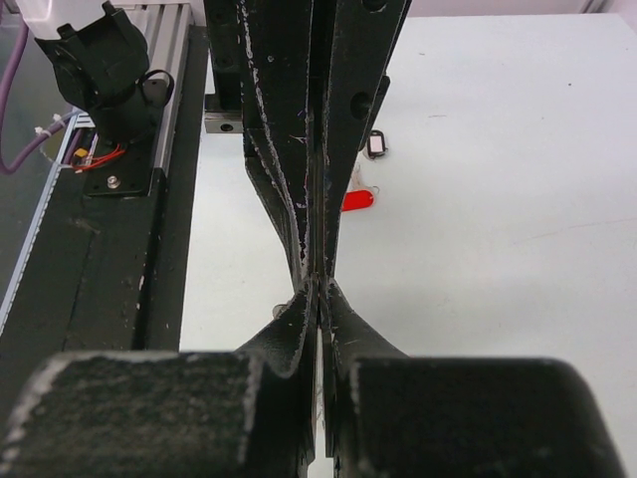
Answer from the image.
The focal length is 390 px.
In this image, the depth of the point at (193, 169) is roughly 472 millimeters.
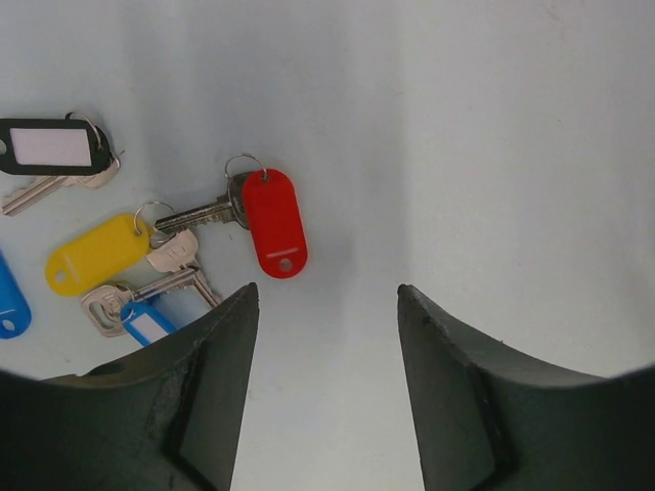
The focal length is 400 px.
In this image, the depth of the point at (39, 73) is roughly 156 millimeters.
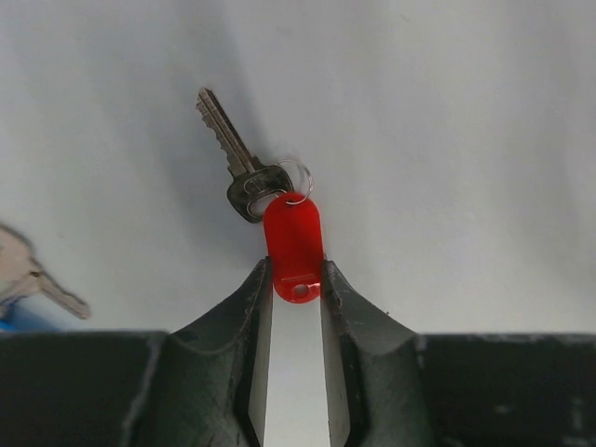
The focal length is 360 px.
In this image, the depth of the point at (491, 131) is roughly 134 millimeters.
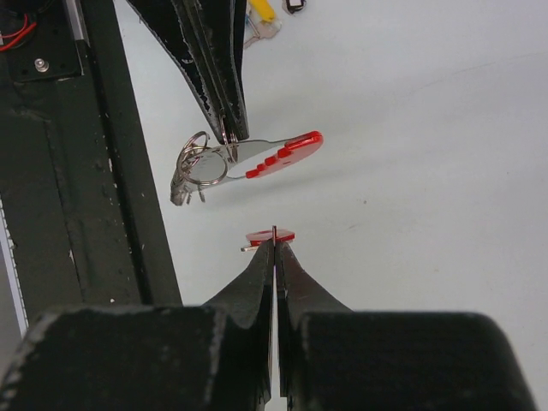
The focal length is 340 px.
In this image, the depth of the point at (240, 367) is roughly 51 millimeters.
